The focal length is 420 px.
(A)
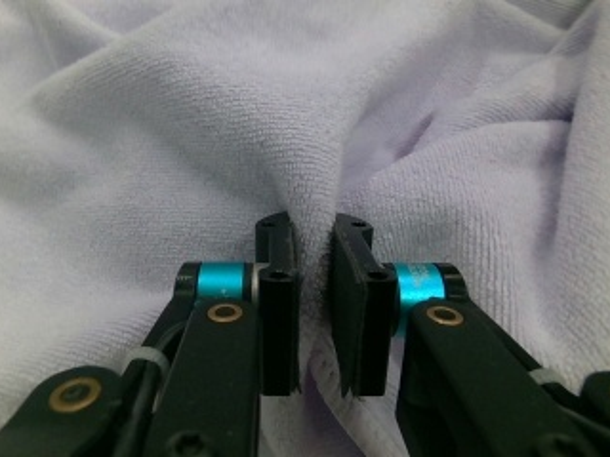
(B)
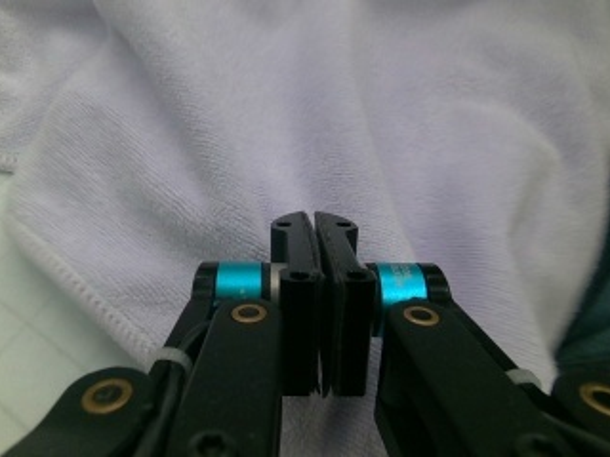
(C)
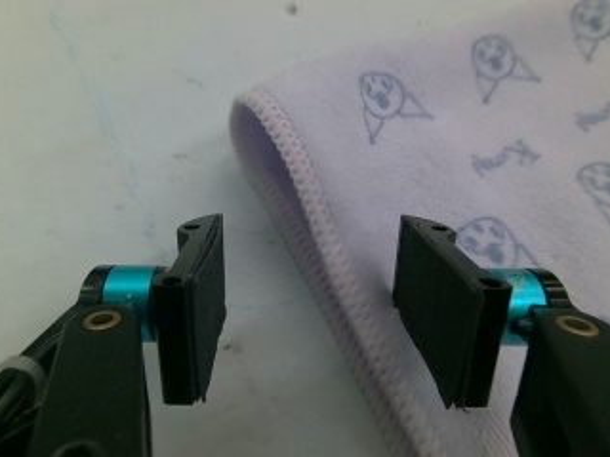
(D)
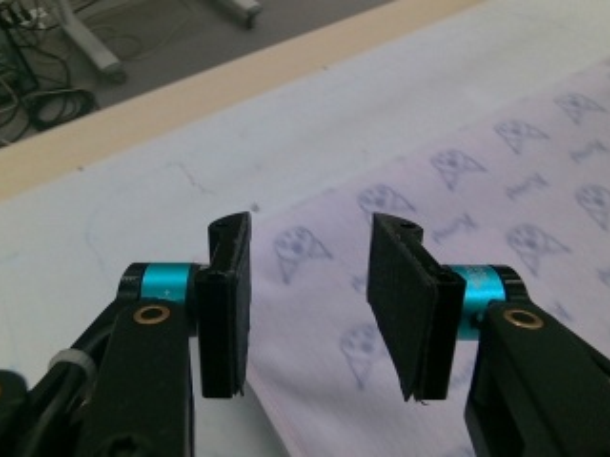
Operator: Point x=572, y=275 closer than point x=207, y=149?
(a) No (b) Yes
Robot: (b) Yes
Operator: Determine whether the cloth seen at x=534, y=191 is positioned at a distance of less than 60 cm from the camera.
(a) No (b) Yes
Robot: (b) Yes
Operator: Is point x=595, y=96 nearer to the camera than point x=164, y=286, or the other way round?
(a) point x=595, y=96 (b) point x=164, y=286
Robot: (b) point x=164, y=286
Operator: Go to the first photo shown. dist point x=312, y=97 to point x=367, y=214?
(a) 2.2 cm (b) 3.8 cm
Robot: (b) 3.8 cm
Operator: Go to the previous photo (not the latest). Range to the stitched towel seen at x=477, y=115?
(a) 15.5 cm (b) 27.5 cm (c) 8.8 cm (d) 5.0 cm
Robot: (a) 15.5 cm
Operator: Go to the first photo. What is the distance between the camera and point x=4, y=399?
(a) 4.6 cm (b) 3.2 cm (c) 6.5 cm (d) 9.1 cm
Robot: (d) 9.1 cm
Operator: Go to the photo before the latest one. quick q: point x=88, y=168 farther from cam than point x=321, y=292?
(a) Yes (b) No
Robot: (a) Yes
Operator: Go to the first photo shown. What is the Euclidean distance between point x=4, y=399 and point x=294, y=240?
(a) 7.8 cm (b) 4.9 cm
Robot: (a) 7.8 cm
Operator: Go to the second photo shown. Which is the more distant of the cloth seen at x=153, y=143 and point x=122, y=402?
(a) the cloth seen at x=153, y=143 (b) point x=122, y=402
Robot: (a) the cloth seen at x=153, y=143
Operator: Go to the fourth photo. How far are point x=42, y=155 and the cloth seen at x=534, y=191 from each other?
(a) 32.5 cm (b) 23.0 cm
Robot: (a) 32.5 cm
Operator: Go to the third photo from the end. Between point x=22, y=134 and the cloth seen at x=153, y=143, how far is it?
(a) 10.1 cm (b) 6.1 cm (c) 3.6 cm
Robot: (b) 6.1 cm
